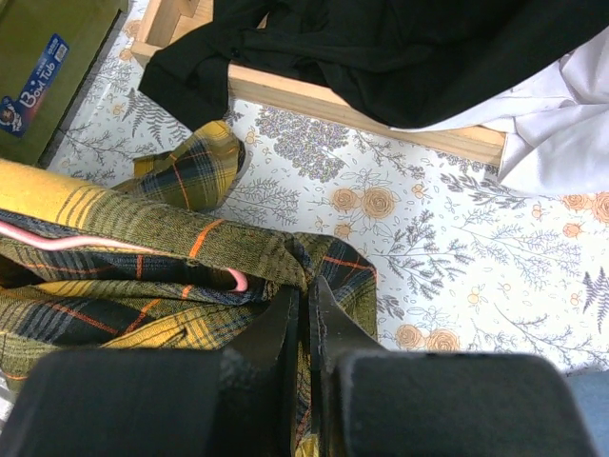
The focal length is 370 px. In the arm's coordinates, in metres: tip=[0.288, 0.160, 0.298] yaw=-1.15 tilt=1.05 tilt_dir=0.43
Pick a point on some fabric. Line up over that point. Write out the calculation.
Fabric: pixel (413, 62)
Spot straight below the gripper: (315, 293)
Error right in the picture ~ 0.113 m
Error up in the picture ~ 0.254 m
Picture right, in the arm's axes = (cos(yaw), sin(yaw)) = (cos(-1.15), sin(-1.15)) = (0.408, -0.913)
Picture up, in the arm's axes = (-sin(yaw), cos(yaw)) = (0.913, 0.408)
Move = error right * picture right + error up * picture up = 0.113 * (0.408, -0.913) + 0.254 * (0.913, 0.408) = (0.278, 0.000) m
Goal = tip + move = (0.288, 0.160) + (0.278, 0.000) = (0.566, 0.160) m
Distance to move = sqrt(0.278**2 + 0.000**2) = 0.278 m
Lined up before moving (within 0.02 m)? 0.278 >= 0.02, so no
